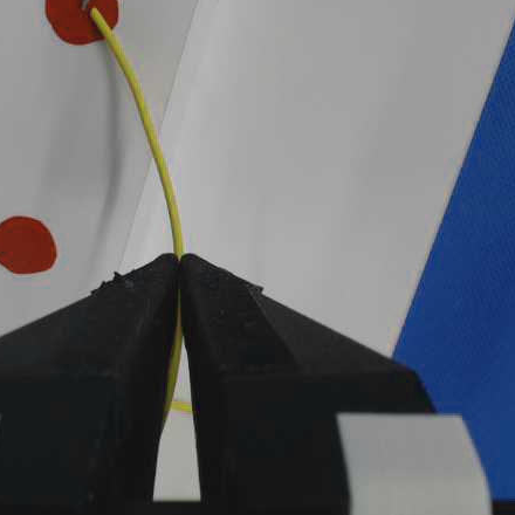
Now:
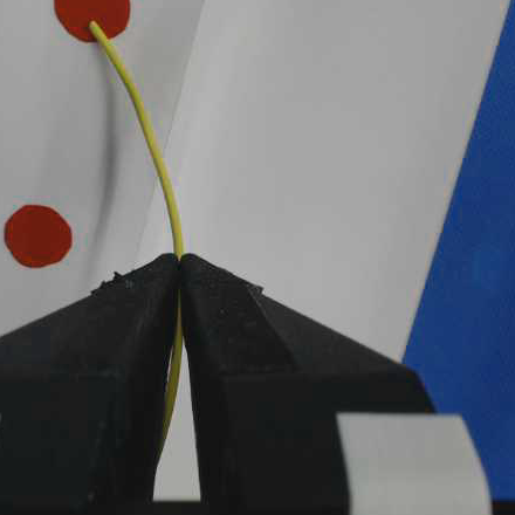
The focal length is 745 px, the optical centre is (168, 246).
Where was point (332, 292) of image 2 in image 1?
[386, 103]
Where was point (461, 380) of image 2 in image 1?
[513, 209]
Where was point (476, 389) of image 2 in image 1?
out of view
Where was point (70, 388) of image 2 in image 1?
on the gripper
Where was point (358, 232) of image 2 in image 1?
[417, 38]
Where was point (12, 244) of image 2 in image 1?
[54, 17]
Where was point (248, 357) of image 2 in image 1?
on the gripper
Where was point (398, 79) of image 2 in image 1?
out of view
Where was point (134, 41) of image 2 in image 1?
out of view
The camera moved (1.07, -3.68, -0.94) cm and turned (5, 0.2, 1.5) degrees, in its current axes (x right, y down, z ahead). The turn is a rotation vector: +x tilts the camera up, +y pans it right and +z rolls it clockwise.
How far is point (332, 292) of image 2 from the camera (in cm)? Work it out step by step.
In image 1: (386, 103)
Lens distortion: small
Without the rotation = (386, 103) rotated by (-5, -0.2, -1.5) degrees = (377, 164)
Disparity in y = 164 - 292 = -128 px
Pixels from centre = 164 - 246 = -82 px
Depth = (focal length * move down - pixels from centre * move ahead) / disparity = (745 * (-3.68) - (-82) * (-0.94)) / (-128) = (-2741.6 - 77.08) / (-128) = -2818.68 / (-128) = 22.0 cm
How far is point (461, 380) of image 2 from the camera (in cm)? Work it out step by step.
In image 1: (513, 209)
Lens distortion: small
Without the rotation = (513, 209) rotated by (-5, -0.2, -1.5) degrees = (509, 265)
Disparity in y = 265 - 380 = -115 px
Pixels from centre = 265 - 246 = 19 px
Depth = (focal length * move down - pixels from centre * move ahead) / disparity = (745 * (-3.68) - 19 * (-0.94)) / (-115) = (-2741.6 - (-17.86)) / (-115) = -2723.74 / (-115) = 23.7 cm
